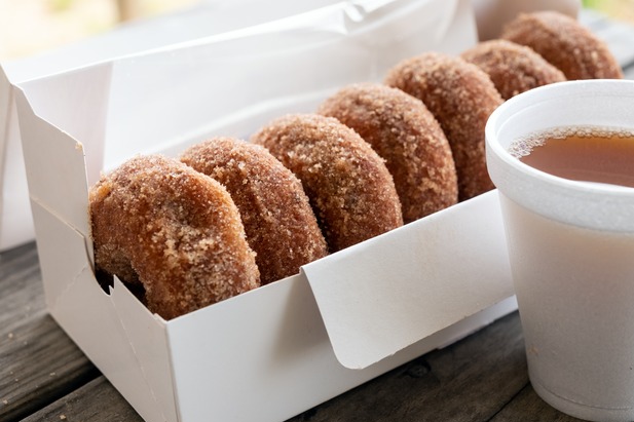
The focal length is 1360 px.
**Question:** Give the depth of the surface at <537, 184> relative to the camera.
**Answer:** 387 millimeters

**Question:** Straight-line distance, the cup rim @ <623, 190> to the box flap @ <412, 281>?
**Answer:** 83 millimeters

**Question:** Now find how far the stack of donuts @ <324, 171> is from the styrofoam cup @ <616, 246>.
**Answer:** 105 millimeters

